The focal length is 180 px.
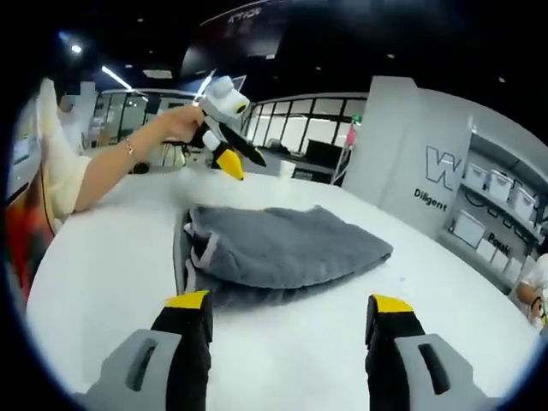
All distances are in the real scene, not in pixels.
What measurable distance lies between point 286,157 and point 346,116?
2104 millimetres

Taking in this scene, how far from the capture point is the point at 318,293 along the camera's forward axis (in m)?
0.22

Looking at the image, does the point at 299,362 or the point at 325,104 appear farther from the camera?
the point at 325,104

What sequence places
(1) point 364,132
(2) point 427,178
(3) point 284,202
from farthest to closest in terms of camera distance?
1. (1) point 364,132
2. (2) point 427,178
3. (3) point 284,202

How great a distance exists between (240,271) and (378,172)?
8.814ft

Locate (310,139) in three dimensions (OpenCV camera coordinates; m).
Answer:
(0.622, -1.703, 3.930)

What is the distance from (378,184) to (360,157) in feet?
1.64

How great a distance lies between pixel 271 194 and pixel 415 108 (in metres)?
2.67

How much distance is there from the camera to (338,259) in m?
0.25

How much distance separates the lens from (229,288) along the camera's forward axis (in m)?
0.18

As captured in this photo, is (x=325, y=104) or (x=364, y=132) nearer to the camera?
(x=364, y=132)

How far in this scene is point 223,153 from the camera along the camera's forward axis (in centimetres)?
24.7

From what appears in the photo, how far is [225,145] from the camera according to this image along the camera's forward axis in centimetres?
25.0

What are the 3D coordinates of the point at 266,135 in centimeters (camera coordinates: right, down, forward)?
(-57.4, -267.0, 580.7)

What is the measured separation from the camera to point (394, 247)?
442 millimetres

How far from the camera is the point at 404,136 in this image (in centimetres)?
197.9

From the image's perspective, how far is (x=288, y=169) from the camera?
0.79 m

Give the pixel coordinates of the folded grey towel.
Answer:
(282, 244)
